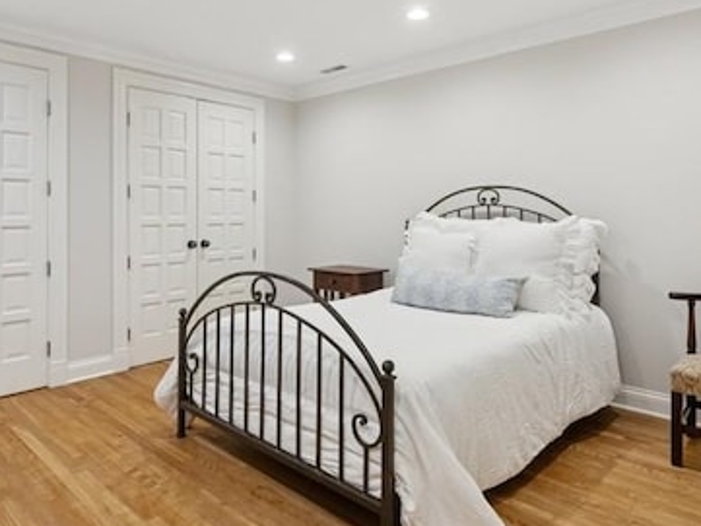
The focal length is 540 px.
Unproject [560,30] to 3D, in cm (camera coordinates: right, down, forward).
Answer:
(135, -153, 351)

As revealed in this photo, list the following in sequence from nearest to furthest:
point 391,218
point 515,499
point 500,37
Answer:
point 515,499 → point 500,37 → point 391,218

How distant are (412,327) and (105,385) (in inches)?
91.6

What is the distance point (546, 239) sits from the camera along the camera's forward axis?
3.21 m

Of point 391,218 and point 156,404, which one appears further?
point 391,218

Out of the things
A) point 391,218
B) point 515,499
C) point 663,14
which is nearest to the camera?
point 515,499

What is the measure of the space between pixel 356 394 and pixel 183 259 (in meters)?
2.76

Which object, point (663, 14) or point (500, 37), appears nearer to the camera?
point (663, 14)

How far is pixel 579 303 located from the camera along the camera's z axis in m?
3.20

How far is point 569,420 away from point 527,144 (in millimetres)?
1847

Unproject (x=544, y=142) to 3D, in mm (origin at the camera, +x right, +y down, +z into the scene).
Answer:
(1293, -828, 3701)

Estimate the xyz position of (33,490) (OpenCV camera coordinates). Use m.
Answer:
(-1.40, 0.99, 2.35)

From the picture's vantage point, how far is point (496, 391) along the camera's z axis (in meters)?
2.34

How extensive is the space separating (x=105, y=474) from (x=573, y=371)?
2357 millimetres

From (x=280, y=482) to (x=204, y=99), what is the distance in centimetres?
323

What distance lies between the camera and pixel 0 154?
3.27 metres

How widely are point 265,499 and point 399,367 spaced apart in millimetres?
854

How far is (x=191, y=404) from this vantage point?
9.43ft

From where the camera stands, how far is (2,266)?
11.0 feet

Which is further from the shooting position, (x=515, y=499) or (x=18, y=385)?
(x=18, y=385)

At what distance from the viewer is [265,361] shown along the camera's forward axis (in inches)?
98.1

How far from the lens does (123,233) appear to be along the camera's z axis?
398cm

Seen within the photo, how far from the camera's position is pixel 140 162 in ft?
13.3
